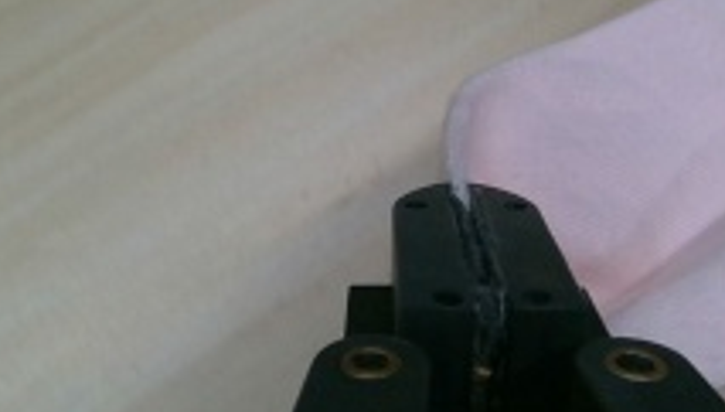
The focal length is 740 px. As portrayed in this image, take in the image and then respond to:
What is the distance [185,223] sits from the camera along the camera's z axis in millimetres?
179

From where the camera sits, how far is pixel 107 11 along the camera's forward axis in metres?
0.208

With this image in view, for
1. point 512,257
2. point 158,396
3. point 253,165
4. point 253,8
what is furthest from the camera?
point 253,8

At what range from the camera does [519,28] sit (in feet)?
0.676

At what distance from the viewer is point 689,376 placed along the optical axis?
2.83 inches

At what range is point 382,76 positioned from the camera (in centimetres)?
19.8

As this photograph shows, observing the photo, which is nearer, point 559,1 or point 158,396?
point 158,396

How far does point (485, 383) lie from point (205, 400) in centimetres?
9.2

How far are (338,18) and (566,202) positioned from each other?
87mm

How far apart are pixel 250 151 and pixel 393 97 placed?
0.131 feet

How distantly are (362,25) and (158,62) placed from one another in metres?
0.056

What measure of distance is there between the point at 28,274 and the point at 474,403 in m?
0.126

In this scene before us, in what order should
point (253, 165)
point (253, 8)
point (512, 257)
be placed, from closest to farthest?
point (512, 257) → point (253, 165) → point (253, 8)

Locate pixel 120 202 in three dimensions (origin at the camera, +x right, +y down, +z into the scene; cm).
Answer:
(-5.8, -0.1, 18.1)

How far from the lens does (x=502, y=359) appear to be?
8.2 cm

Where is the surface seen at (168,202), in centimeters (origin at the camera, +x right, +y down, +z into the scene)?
(-4.7, -0.1, 18.1)

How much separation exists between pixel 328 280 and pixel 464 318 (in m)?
0.093

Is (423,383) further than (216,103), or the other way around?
(216,103)

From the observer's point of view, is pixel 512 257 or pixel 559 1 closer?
pixel 512 257

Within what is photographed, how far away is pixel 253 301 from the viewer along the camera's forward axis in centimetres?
17.0

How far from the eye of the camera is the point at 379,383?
2.81 inches

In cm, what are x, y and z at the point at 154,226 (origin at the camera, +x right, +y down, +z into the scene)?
(-4.9, 0.5, 17.8)

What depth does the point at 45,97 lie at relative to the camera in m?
0.195
